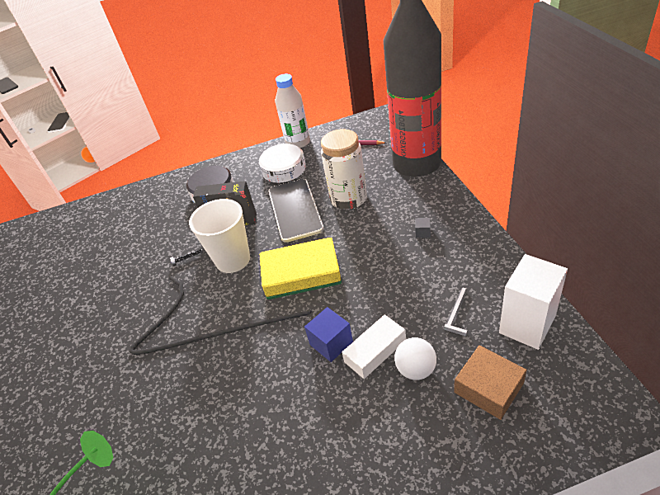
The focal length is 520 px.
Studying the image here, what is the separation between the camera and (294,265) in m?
0.772

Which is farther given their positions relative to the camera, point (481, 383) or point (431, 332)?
point (431, 332)

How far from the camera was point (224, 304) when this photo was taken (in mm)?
779

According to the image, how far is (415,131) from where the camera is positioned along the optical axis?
0.860 meters

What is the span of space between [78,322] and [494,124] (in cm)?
199.9

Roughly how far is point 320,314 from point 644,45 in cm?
232.3

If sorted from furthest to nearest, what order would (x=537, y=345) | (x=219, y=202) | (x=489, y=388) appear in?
(x=219, y=202), (x=537, y=345), (x=489, y=388)

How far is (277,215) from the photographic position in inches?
35.19

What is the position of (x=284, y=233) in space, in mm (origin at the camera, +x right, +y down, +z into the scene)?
(-76, -22, 859)

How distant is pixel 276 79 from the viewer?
3.169 feet

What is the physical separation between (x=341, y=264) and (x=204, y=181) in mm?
324

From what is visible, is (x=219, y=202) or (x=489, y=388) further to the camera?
(x=219, y=202)

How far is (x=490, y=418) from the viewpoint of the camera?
59.6 centimetres

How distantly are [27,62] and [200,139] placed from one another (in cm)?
80.6

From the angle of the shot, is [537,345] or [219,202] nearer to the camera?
[537,345]

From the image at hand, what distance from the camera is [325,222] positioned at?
34.49 inches

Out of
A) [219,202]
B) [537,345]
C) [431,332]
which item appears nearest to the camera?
[537,345]

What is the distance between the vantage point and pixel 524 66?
8.656ft

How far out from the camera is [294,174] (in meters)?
0.962

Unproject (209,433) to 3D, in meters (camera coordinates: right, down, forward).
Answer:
(-0.147, 0.227, 0.635)

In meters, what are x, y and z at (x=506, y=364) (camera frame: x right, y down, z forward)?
(0.206, 0.136, 0.606)

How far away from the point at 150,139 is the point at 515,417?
2435 millimetres

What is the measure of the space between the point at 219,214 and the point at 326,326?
0.272 metres
